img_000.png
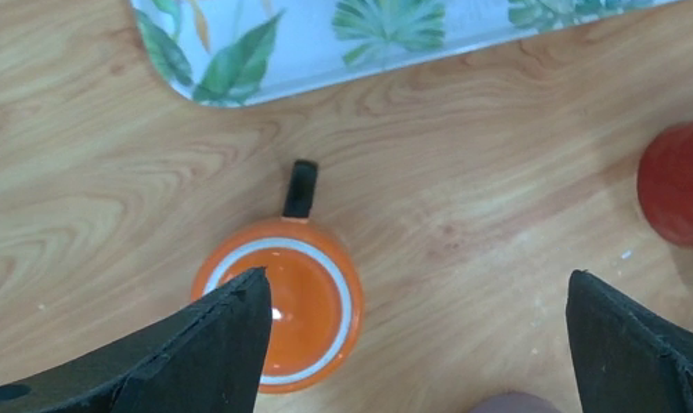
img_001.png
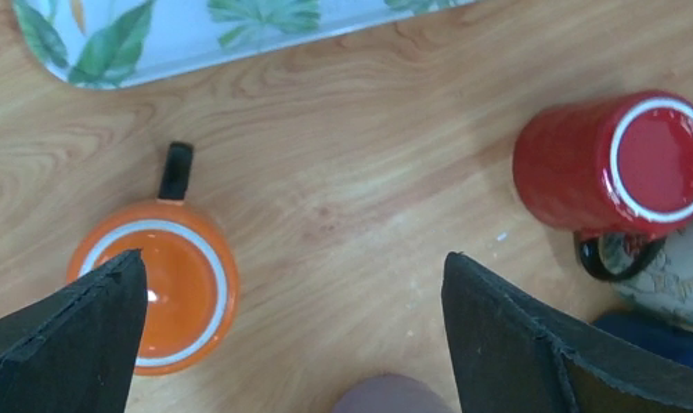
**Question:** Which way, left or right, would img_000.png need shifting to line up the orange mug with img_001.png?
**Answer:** left

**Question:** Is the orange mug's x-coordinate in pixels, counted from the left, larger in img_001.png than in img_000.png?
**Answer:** no

